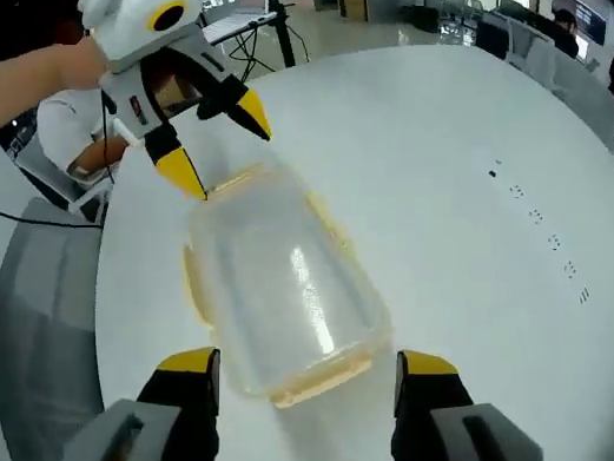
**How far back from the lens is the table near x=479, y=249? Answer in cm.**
21.4

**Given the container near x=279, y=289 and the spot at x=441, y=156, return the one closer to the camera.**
container near x=279, y=289

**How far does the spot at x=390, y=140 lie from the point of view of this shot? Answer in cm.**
31.7

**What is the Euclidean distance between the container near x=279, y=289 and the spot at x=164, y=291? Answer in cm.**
14.4

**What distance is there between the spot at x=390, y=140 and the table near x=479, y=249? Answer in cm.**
18.8

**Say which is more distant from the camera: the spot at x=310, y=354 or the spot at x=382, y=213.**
spot at x=382, y=213

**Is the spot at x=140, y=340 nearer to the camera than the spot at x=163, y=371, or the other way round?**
spot at x=163, y=371

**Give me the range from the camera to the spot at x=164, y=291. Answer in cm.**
25.2

